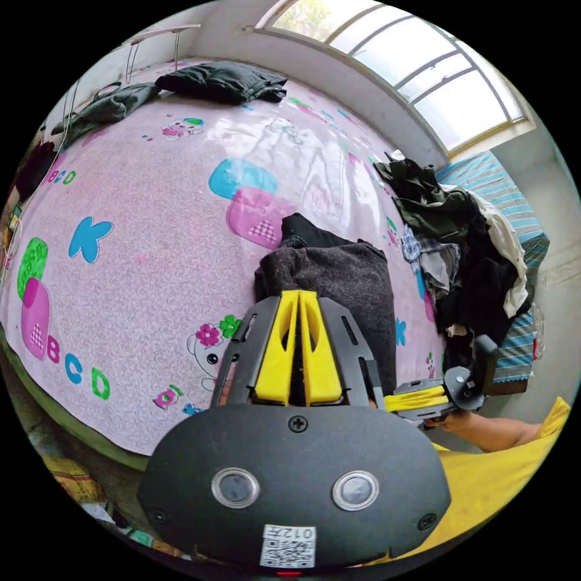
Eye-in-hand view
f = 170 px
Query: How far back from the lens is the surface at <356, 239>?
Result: 30.8 cm.
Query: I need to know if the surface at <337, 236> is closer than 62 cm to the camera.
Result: Yes.
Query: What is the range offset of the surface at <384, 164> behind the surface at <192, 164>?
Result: Roughly 34.3 cm.
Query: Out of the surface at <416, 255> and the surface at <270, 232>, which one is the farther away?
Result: The surface at <416, 255> sits farther back.
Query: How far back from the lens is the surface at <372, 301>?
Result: It's about 21.3 cm away.
